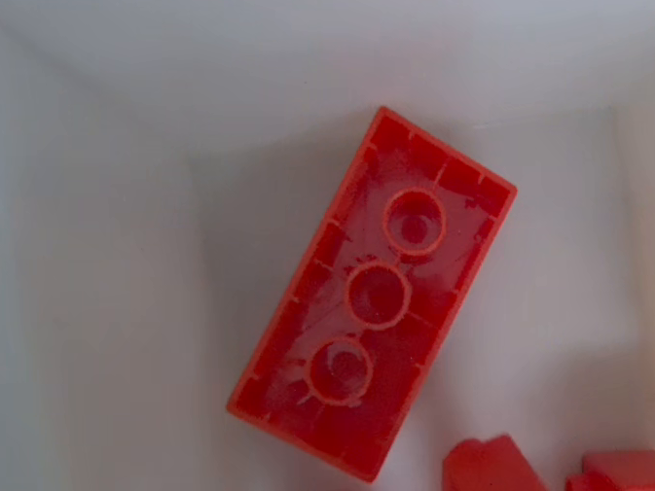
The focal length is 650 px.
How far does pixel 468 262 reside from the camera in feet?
0.433

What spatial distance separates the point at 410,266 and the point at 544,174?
0.045m

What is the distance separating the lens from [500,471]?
5.12 inches

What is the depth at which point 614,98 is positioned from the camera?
145 mm

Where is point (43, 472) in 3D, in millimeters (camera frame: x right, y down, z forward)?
(-30, 24, 85)

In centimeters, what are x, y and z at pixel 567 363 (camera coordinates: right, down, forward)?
(5.7, 2.6, 14.9)

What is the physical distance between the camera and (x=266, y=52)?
11.7 centimetres

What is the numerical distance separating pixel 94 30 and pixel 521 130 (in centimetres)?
9.0

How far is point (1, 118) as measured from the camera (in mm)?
91

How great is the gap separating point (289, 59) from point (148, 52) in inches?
0.82

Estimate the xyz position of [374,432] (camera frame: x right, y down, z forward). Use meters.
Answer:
(0.009, 0.035, 0.131)

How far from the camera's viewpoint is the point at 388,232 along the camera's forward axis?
0.437ft

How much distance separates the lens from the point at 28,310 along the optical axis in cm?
8.8

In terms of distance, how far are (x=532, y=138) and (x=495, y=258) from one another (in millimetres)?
28

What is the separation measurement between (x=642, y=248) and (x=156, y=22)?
104mm

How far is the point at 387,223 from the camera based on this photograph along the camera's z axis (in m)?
0.134

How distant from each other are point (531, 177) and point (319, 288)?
57 millimetres

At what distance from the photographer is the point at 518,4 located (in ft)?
0.339
